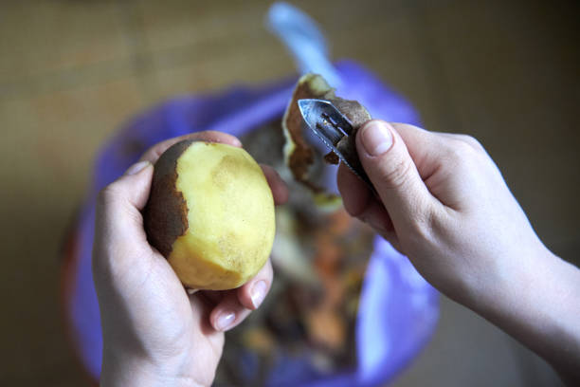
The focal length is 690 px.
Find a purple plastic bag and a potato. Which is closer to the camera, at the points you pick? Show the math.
Purple plastic bag: at (238, 115), depth ≈ 51.3 cm
Potato: at (209, 214), depth ≈ 35.1 cm
Compare the depths: 35.1 < 51.3
Answer: potato
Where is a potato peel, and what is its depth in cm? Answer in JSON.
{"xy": [299, 140], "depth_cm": 40.3}
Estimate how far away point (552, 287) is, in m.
0.377
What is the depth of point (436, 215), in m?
0.353
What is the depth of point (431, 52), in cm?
66.7
